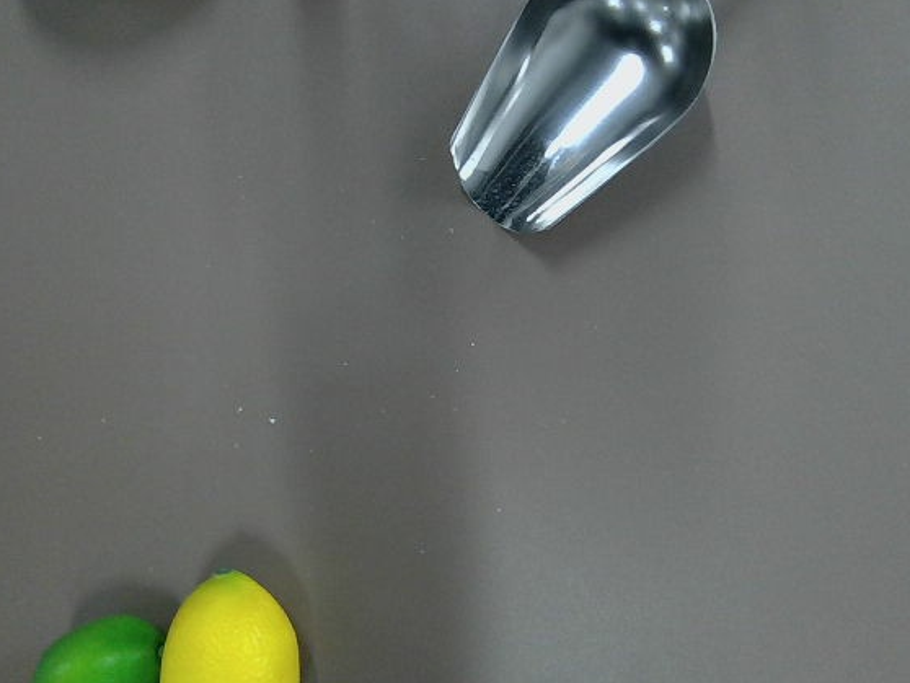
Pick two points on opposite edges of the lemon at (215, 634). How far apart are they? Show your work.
Actual size ≈ 6.0 cm
Opposite edges: (168, 634), (294, 634)
Apparent size = 294 - 168 = 126 px
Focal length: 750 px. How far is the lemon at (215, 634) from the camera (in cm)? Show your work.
Distance from the camera = focal length × actual size / apparent size = 750 × 6.0 / 126 = 35.7 cm
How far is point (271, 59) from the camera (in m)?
0.437
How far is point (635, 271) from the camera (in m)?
0.398
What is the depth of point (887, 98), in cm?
38.8
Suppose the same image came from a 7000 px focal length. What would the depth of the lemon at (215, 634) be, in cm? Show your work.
Distance from the camera = focal length × actual size / apparent size = 7000 × 6.0 / 126 = 333.3 cm
